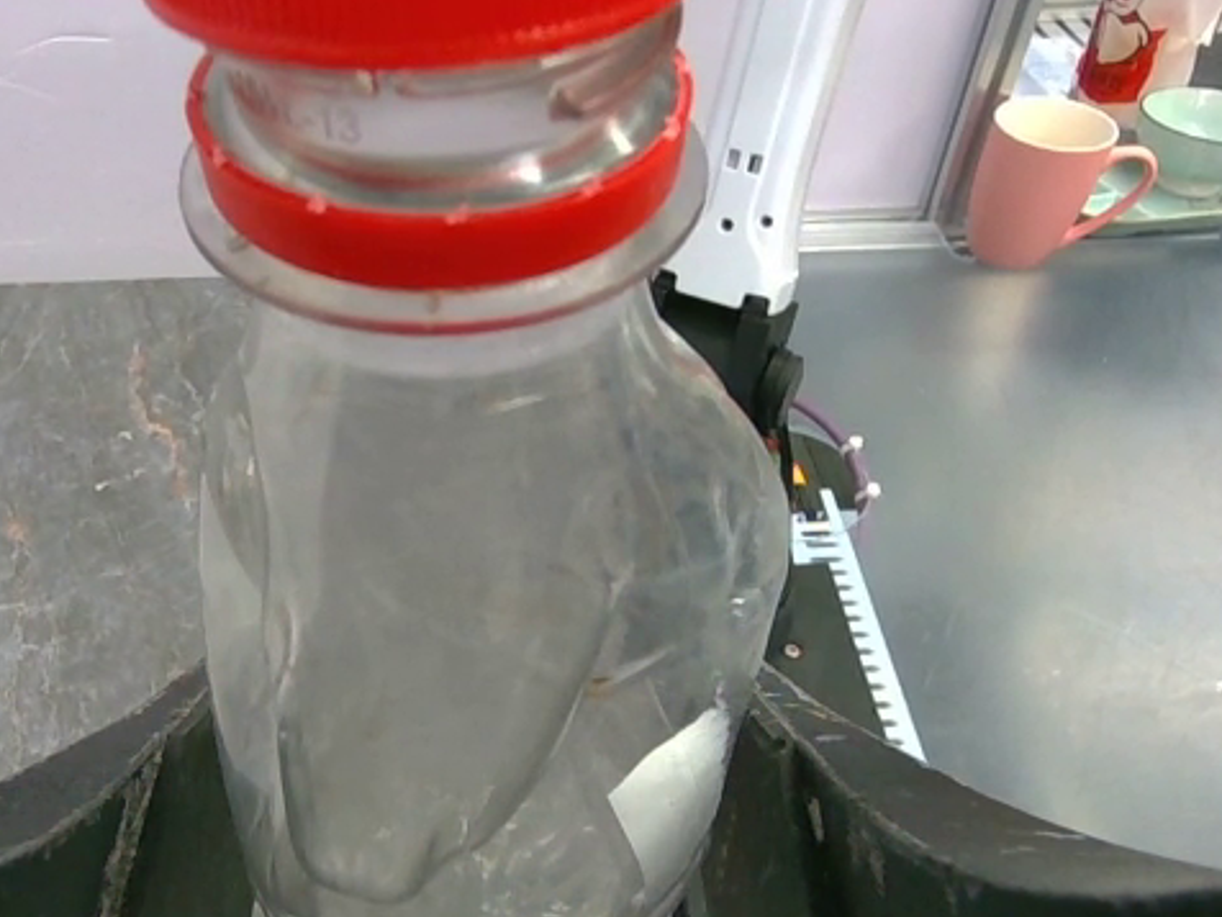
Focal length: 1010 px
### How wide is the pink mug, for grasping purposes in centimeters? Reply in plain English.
About 11.8 cm.

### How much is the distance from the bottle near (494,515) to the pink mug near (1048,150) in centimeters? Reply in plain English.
I get 76.8 cm.

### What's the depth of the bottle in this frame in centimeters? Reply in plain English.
I'd say 7.7 cm.

